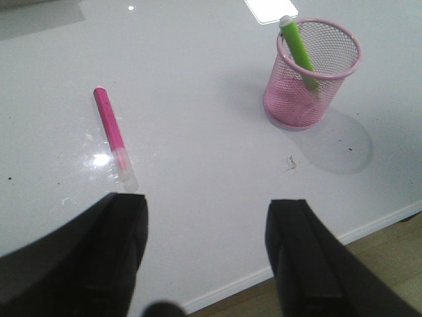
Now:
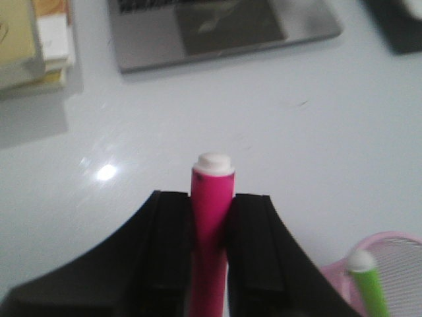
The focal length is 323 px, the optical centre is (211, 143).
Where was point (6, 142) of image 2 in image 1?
[42, 26]
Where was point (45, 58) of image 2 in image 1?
out of view
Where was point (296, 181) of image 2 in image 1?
[255, 38]
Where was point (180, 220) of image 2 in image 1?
on the gripper
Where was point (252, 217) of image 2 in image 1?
on the gripper
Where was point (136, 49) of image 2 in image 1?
out of view
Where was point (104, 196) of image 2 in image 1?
[118, 53]
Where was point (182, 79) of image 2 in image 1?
out of view
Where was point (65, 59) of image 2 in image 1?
out of view
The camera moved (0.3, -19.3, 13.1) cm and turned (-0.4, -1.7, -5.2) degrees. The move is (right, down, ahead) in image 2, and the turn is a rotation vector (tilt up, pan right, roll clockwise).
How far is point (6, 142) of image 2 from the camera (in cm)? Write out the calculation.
Same point in image 1: (42, 26)
Lens distortion: small
Corrected for the turn = (42, 26) rotated by (0.4, 1.7, 5.2) degrees = (65, 11)
Shift in y = 11 - 142 = -131 px
Pixels from centre = 11 - 143 = -132 px
Depth = (focal length * move down - pixels from centre * move ahead) / shift = (323 * (-19.3) - (-132) * 13.1) / (-131) = (-6233.9 - (-1729.2)) / (-131) = -4504.7 / (-131) = 34.4 cm
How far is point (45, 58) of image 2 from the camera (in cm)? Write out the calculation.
Same point in image 1: out of view, so can't triangulate
Depth by eye: about 35.2 cm
